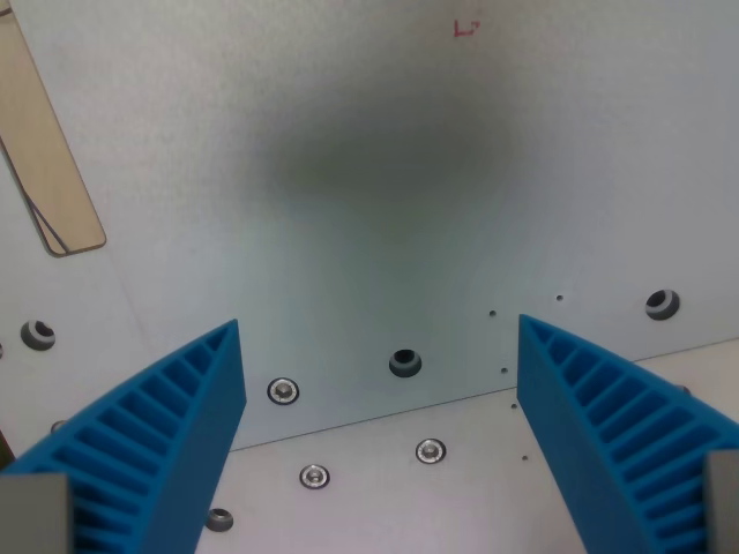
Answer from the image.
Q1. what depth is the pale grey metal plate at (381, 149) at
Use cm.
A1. 32.5 centimeters

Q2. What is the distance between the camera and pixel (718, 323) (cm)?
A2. 37.6 centimeters

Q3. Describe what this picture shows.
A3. A blue two-fingered gripper is held over a pale metal surface with holes and screws, with a tan strip lying at the left edge.

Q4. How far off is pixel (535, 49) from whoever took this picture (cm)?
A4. 30.7 centimeters

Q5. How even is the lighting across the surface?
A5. It is uneven, with a soft dark shadow in the upper middle and brighter areas around it.

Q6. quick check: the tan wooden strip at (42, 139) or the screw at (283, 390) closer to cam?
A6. the tan wooden strip

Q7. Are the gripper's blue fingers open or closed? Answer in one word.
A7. Open

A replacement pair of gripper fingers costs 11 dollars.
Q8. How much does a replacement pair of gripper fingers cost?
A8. 11 dollars

